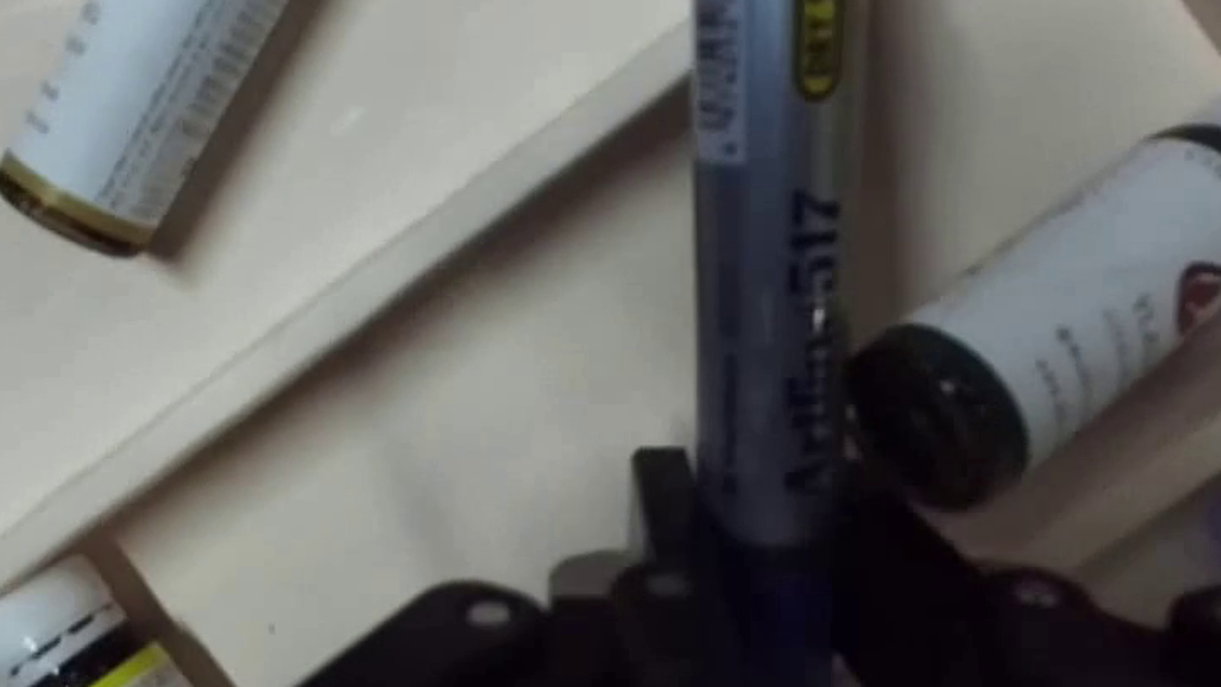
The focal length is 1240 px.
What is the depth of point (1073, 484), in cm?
18.3
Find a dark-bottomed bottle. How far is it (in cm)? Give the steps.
Location: (1101, 288)
Opposite edges: (1055, 208), (1166, 358)
Span in pixels = √((1166 − 1055)² + (358 − 208)²) = 187 px
True span ≈ 2.3 cm
Distance from the camera = focal length × true span / span in pixels = 1240 × 2.3 / 187 = 15.3 cm
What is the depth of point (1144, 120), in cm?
18.5
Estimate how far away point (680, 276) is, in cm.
19.4
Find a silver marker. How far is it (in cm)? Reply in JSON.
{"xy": [782, 154], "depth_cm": 12.9}
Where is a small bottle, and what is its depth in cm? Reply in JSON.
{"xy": [171, 34], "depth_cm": 17.9}
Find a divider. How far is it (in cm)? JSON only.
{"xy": [281, 357], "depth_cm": 19.3}
